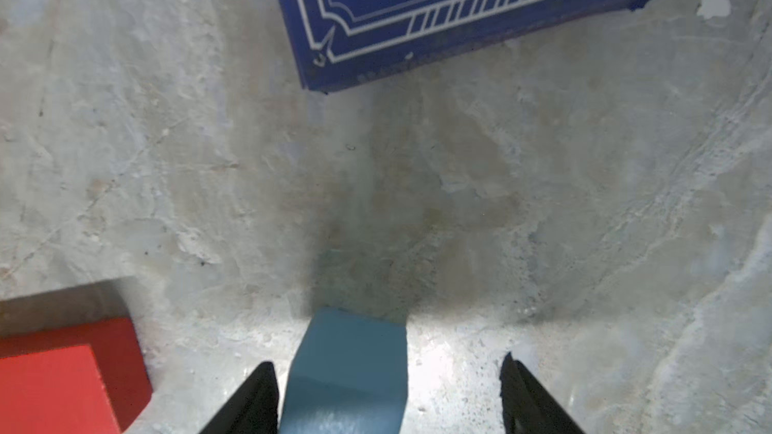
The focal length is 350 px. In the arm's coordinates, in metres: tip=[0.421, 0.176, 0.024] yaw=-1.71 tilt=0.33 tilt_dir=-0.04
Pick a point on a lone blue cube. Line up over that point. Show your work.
Lone blue cube: pixel (344, 392)
Going straight down, the gripper lands at: (383, 381)
Error right in the picture ~ -0.008 m
Error up in the picture ~ 0.007 m (as if seen from straight overhead; perspective puts the point's pixel below the landing spot)
Picture right, in the arm's axes = (cos(yaw), sin(yaw)) = (cos(-1.71), sin(-1.71)) = (-0.139, -0.990)
Picture up, in the arm's axes = (-sin(yaw), cos(yaw)) = (0.990, -0.139)
Move = error right * picture right + error up * picture up = -0.008 * (-0.139, -0.990) + 0.007 * (0.990, -0.139) = (0.008, 0.007) m
Goal = tip + move = (0.421, 0.176) + (0.008, 0.007) = (0.429, 0.183) m
Distance to move = sqrt(0.008**2 + 0.007**2) = 0.011 m
Lined up before the move (within 0.02 m)? 0.011 < 0.02, so yes
